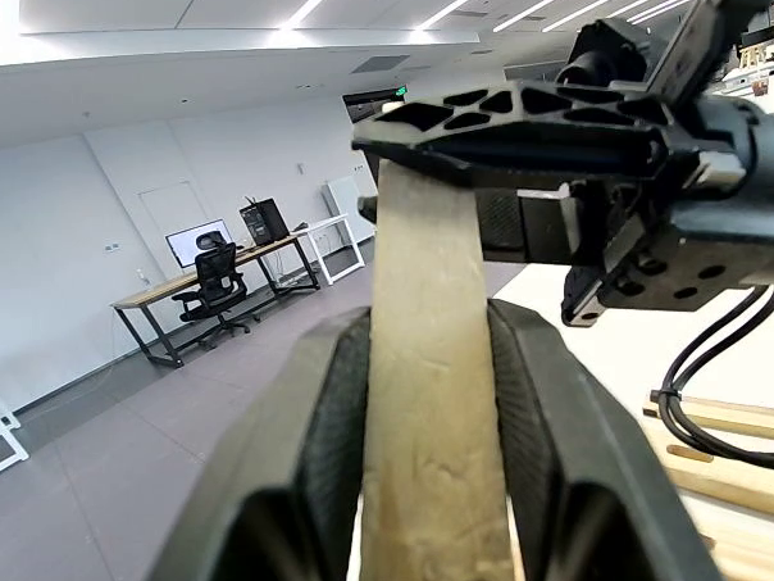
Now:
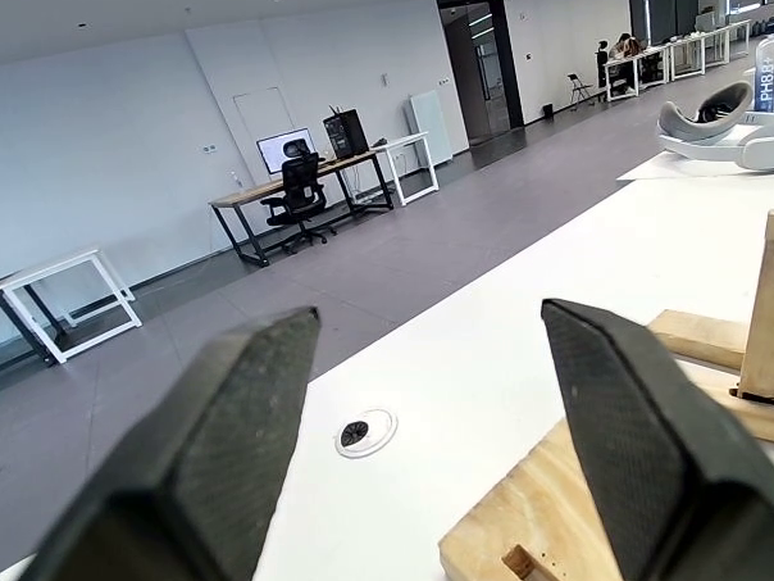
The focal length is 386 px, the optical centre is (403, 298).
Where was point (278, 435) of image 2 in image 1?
on the gripper
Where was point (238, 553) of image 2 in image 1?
on the gripper
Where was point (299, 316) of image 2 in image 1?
on the gripper
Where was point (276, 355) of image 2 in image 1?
on the gripper
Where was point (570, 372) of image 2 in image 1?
on the gripper
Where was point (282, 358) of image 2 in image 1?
on the gripper
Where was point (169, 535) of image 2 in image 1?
on the gripper
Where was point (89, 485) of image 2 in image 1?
on the gripper
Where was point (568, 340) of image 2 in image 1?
on the gripper
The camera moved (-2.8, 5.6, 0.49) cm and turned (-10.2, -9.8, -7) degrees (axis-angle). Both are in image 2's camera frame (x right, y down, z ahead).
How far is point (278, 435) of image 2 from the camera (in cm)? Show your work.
Same point in image 1: it moves with the camera, so can't triangulate
Depth by eye ≈ 7.7 cm
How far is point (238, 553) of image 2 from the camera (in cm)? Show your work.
Same point in image 1: it moves with the camera, so can't triangulate
Depth by eye ≈ 6.2 cm
